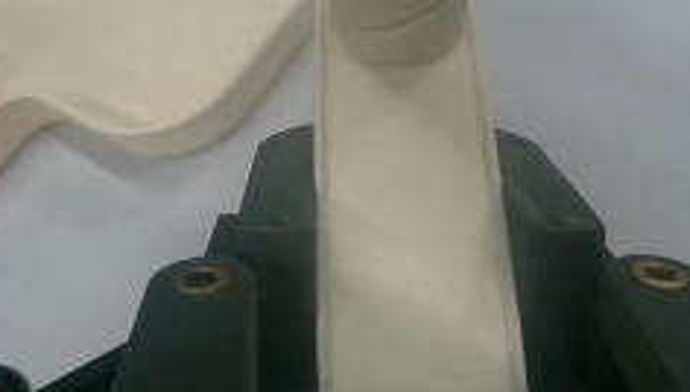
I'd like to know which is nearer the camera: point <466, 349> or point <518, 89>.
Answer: point <466, 349>
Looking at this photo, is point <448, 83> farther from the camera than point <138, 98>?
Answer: no
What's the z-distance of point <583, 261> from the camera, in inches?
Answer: around 3.1 inches
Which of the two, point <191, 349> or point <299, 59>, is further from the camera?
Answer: point <299, 59>
